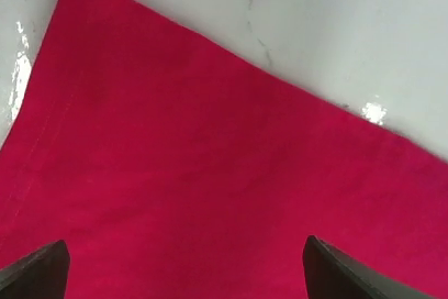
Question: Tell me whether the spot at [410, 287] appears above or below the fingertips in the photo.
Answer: below

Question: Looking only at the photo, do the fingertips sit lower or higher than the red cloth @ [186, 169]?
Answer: lower

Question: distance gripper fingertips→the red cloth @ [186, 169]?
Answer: 3.8 in

